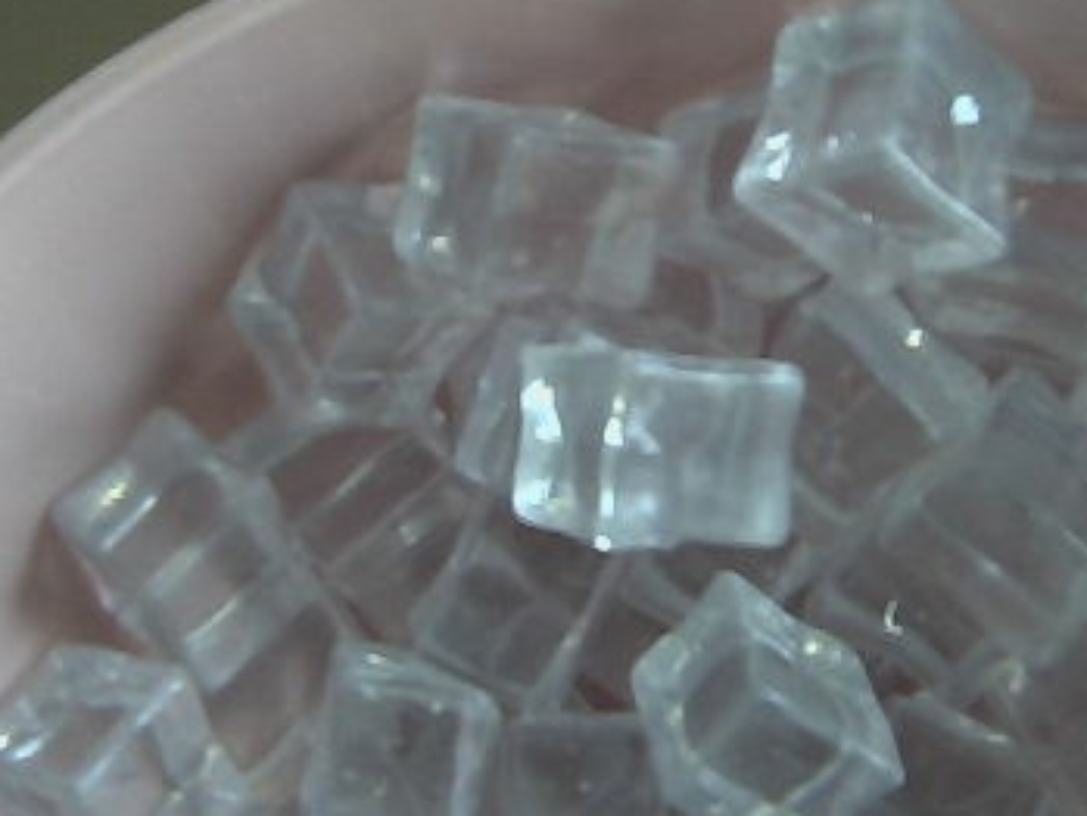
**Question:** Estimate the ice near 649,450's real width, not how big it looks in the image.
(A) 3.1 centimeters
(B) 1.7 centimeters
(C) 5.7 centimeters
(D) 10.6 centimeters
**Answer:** (A) 3.1 centimeters

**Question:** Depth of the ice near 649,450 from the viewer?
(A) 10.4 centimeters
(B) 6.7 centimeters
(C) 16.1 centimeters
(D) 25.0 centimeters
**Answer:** (C) 16.1 centimeters

